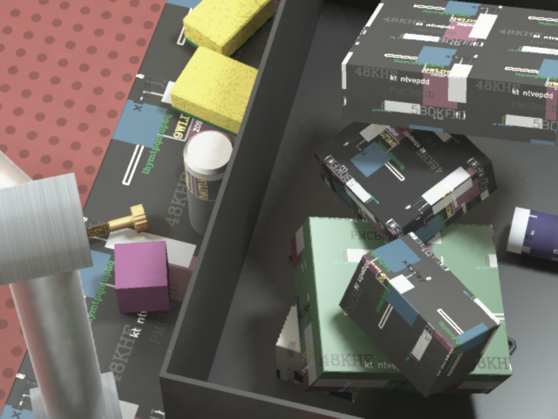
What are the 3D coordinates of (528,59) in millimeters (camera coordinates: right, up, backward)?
(232, 139, -1747)

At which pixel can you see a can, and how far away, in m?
(205, 174), 1.863 m

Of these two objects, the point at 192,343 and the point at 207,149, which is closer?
the point at 192,343

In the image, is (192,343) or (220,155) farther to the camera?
(220,155)

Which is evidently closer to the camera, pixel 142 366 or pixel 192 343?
pixel 192 343

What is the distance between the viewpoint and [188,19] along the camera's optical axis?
6.807ft

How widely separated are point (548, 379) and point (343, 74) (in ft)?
1.263

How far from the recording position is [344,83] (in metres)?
1.760

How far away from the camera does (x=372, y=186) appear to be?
5.882 feet

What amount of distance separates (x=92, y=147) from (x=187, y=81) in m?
0.864

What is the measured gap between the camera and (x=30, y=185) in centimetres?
140.6

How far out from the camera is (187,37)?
82.55 inches

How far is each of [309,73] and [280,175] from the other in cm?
13.7

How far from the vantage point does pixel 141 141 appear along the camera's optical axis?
6.690 ft

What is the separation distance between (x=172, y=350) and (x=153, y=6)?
1432 mm

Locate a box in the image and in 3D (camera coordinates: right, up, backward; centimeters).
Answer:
(418, 313), at (12.4, -9.3, -167.1)

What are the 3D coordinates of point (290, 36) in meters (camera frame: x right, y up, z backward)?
(0.012, 0.179, -1.941)

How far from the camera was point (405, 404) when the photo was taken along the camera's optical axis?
1.871m

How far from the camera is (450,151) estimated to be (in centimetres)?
179.5
